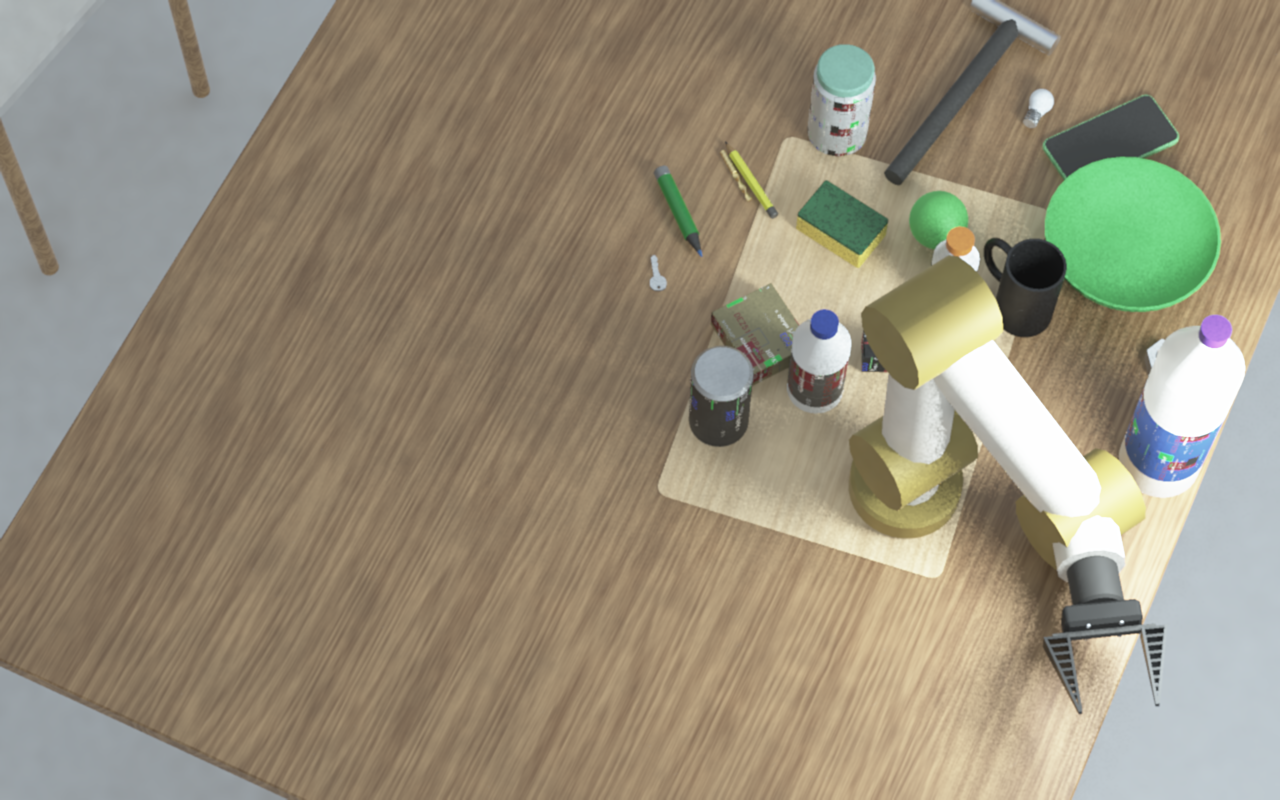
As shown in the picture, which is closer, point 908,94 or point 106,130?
point 908,94

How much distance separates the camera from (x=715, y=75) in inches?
121.80

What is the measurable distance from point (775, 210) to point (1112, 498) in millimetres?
531

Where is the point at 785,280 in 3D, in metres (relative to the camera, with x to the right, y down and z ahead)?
(0.164, -0.135, 2.972)

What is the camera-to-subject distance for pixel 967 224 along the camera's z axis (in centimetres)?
295.9

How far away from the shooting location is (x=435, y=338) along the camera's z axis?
2938 mm

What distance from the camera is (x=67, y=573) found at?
2.811 m

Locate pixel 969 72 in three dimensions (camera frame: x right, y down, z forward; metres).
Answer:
(0.384, -0.382, 3.066)

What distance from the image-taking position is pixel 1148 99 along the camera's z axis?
307.3 cm

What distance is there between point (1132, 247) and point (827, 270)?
34.9 centimetres

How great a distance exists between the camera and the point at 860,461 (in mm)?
2775

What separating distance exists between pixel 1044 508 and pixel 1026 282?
337mm

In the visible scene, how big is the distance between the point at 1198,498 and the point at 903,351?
1470 mm

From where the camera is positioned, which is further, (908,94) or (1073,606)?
(908,94)

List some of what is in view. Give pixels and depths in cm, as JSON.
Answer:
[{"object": "bottle", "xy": [818, 363], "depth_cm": 279.7}, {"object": "can", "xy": [720, 396], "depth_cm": 277.1}]

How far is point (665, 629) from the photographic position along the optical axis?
278.7 centimetres

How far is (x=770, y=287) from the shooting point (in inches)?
115.49

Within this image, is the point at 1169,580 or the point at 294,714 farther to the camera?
the point at 1169,580
